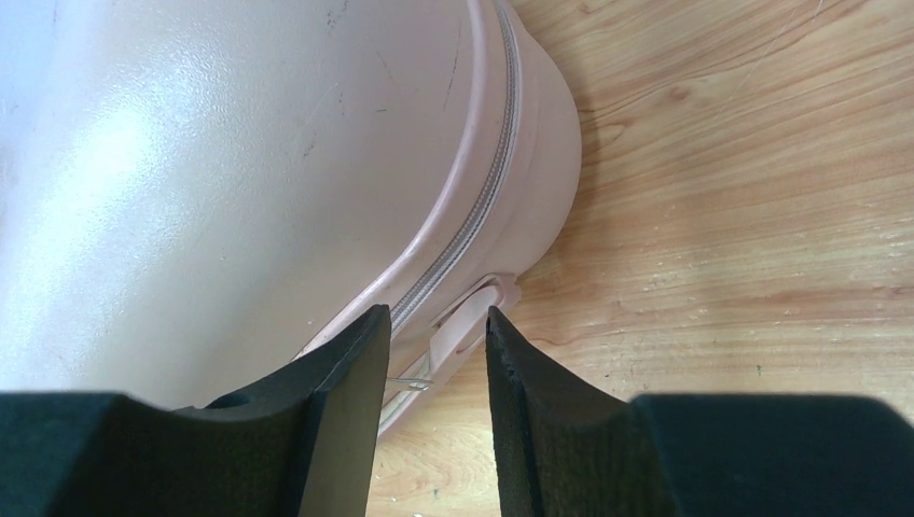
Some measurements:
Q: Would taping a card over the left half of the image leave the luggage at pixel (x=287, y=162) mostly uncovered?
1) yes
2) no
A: 2) no
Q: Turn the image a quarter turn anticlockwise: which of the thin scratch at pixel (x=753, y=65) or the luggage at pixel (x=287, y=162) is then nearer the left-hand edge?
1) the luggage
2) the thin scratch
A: 2) the thin scratch
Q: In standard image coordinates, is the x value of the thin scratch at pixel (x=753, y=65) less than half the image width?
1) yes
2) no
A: 2) no
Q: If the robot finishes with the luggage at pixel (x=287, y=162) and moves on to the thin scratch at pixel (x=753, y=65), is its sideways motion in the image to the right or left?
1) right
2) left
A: 1) right
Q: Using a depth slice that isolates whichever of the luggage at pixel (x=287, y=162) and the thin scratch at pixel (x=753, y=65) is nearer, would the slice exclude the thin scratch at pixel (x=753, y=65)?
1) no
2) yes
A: 2) yes
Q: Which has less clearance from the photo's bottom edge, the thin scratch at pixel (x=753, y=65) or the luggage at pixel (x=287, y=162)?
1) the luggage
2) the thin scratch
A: 1) the luggage
